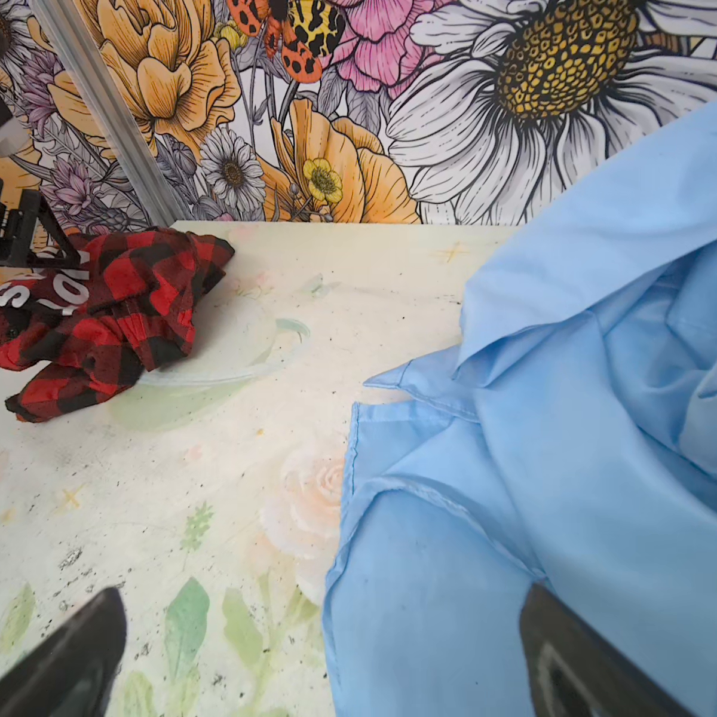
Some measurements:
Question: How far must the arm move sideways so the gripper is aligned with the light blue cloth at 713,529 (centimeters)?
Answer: Right 14.3 cm.

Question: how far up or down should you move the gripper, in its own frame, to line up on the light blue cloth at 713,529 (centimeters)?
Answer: Down 2.4 cm.

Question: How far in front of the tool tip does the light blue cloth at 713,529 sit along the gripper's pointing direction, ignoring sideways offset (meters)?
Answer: Approx. 0.043 m.

